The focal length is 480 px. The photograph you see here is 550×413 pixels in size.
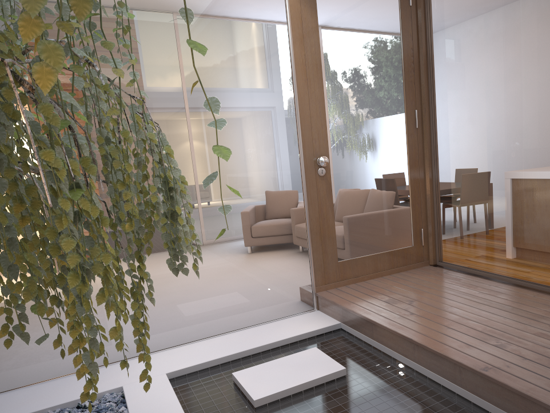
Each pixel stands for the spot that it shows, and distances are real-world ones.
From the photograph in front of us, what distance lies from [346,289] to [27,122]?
3055 millimetres

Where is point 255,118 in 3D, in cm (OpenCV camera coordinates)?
(-13, -59, 345)

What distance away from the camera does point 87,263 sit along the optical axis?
862 mm

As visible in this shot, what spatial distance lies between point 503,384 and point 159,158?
5.19ft

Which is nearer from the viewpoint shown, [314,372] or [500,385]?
[500,385]

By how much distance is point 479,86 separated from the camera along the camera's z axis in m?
3.30

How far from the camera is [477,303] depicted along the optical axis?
9.30ft

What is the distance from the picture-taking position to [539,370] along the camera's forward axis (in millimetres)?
1851

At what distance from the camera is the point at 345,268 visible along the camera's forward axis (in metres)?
3.73

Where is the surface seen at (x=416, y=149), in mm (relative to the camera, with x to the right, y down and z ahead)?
(1138, -482, 3886)

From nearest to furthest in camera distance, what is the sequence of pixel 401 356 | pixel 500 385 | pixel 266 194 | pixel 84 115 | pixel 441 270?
pixel 84 115 → pixel 500 385 → pixel 401 356 → pixel 266 194 → pixel 441 270

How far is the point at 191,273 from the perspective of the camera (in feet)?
11.1

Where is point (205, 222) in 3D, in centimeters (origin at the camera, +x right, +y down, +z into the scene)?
(-42, 11, 338)

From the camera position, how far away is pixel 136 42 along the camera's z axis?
10.5 feet

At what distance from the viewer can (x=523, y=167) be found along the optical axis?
9.72 feet

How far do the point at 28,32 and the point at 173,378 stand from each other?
278 centimetres

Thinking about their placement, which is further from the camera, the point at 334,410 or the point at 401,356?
the point at 401,356

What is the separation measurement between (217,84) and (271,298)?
1486 millimetres

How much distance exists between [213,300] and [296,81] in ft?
5.23

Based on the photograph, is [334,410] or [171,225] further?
[334,410]

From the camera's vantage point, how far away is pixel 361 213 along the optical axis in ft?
12.3

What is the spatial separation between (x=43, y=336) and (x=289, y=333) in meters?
2.19

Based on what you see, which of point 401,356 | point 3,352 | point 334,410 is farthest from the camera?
point 3,352
